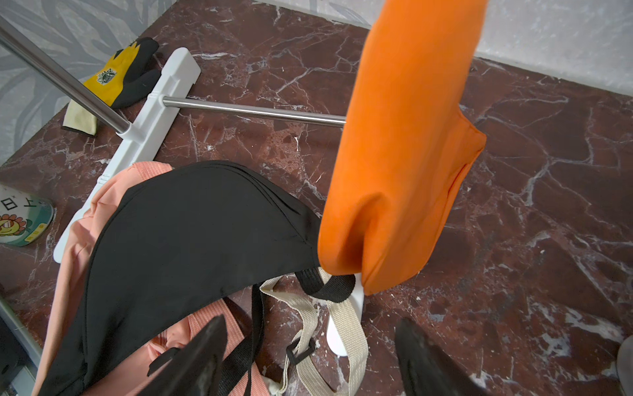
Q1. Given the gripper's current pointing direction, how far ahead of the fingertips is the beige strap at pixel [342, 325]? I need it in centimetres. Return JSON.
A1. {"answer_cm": 8.2}

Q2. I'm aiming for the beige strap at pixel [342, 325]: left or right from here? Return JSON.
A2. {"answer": "right"}

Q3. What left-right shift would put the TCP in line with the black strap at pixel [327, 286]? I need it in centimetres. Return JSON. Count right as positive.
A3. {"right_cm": 1.6}

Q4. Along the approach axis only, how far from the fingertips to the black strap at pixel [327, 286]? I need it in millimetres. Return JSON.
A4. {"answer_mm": 91}

